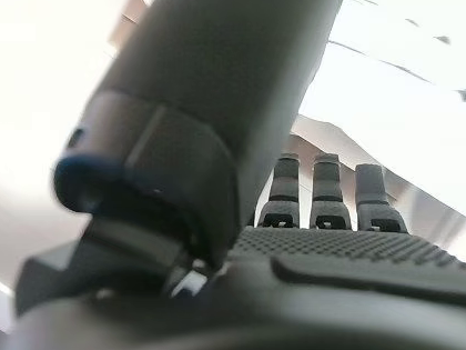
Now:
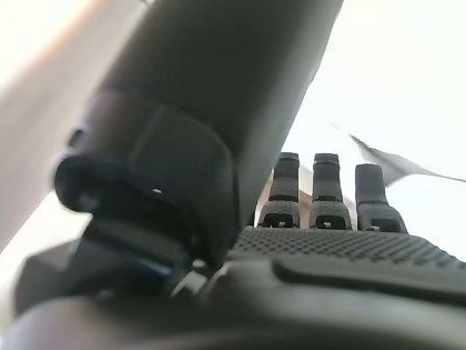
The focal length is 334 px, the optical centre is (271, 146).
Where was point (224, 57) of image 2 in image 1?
on the gripper
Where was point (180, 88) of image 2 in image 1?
on the gripper
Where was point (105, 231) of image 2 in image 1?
on the gripper
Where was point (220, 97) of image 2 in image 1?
on the gripper
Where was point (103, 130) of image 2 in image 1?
on the gripper
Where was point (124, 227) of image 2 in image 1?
on the gripper
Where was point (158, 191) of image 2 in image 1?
on the gripper
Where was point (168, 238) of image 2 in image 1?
on the gripper
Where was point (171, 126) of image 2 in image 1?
on the gripper
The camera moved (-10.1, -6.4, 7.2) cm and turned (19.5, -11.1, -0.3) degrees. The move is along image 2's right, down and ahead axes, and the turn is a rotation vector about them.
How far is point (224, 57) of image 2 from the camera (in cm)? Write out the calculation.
Match in image 1: it moves with the camera, so can't triangulate
Depth ≈ 5.3 cm
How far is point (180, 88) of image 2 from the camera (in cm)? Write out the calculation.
Match in image 1: it moves with the camera, so can't triangulate
Depth ≈ 5.0 cm
